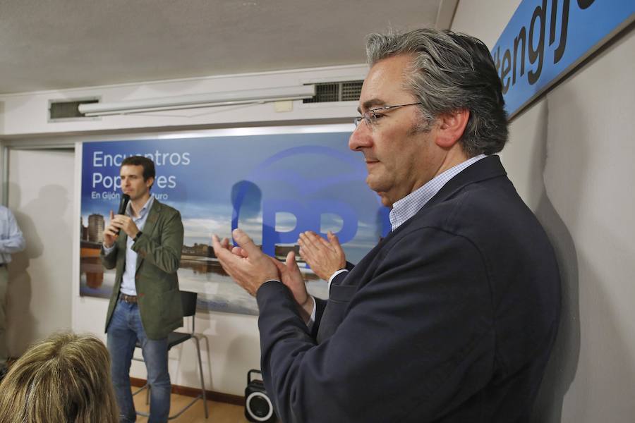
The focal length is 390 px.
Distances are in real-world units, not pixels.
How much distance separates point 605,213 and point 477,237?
7.1 inches

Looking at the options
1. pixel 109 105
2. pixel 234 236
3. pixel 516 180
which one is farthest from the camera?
pixel 109 105

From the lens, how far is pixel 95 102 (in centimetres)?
383

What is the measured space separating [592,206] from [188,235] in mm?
3395

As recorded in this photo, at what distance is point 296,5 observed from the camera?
2.25 metres

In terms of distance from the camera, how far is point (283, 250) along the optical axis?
11.0 ft

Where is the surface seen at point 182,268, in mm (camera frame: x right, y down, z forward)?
(-1232, 524, 3566)

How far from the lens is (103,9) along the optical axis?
230 cm

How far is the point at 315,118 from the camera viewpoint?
3.20 meters

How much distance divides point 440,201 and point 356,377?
1.04 ft

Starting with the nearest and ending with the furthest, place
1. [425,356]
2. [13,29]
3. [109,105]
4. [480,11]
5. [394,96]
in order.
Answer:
[425,356] < [394,96] < [480,11] < [13,29] < [109,105]

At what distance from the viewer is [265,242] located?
339 cm

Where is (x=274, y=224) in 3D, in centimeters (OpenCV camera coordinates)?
(-37, 11, 338)

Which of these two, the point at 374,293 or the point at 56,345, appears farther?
the point at 56,345

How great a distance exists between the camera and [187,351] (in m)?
3.59

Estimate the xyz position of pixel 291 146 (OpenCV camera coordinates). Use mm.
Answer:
(-227, -554, 3357)

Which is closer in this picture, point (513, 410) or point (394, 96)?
point (513, 410)

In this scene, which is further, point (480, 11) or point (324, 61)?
point (324, 61)

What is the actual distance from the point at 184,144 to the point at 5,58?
1.46 metres

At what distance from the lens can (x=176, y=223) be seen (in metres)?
2.57

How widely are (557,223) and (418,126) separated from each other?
0.33m

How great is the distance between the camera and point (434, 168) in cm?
75

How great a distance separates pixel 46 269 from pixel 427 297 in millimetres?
4912
